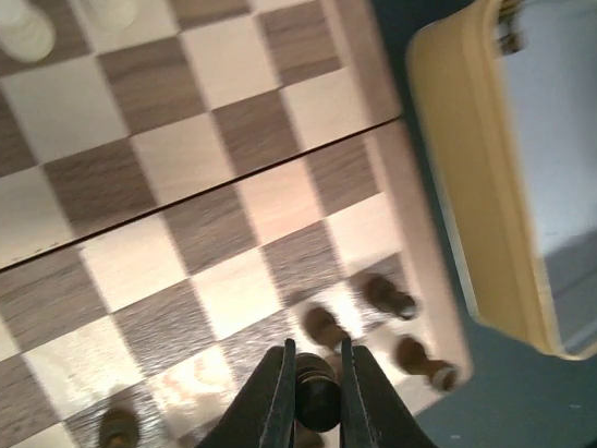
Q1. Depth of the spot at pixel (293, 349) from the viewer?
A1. The camera is 8.9 centimetres from the spot at pixel (293, 349).

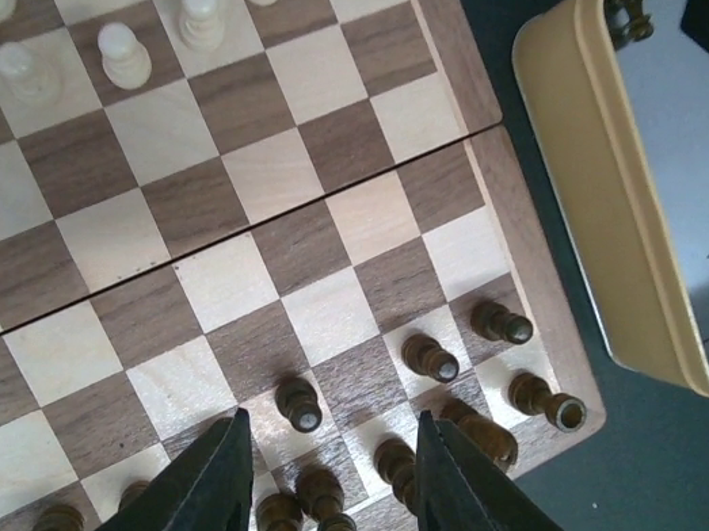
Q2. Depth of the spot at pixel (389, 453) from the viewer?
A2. The camera is 20.7 centimetres from the spot at pixel (389, 453).

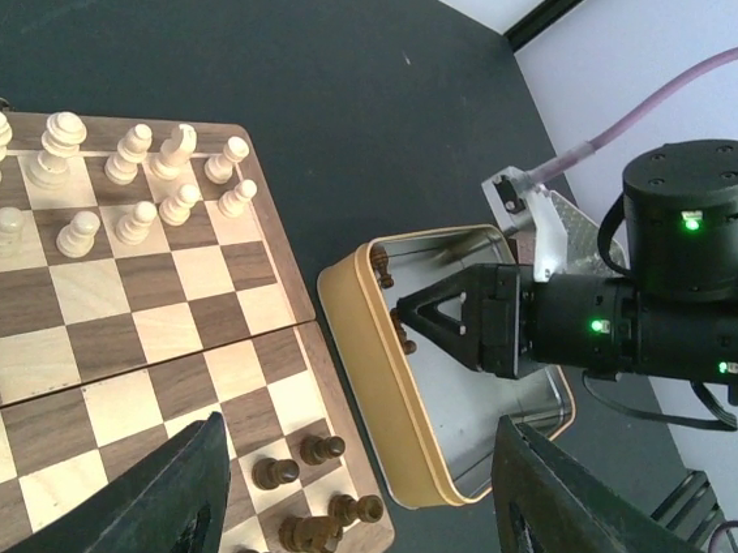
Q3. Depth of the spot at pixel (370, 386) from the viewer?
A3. The camera is 34.5 centimetres from the spot at pixel (370, 386).

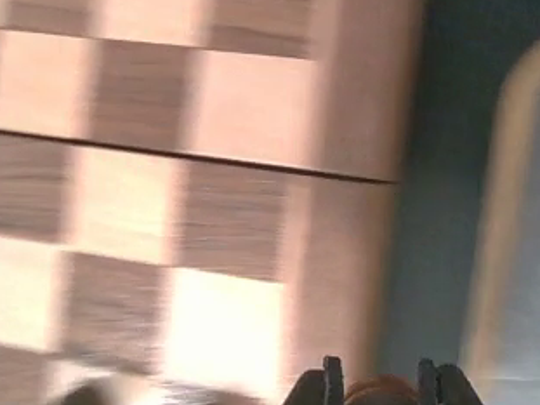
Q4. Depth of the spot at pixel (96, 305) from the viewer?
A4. The camera is 19.1 centimetres from the spot at pixel (96, 305).

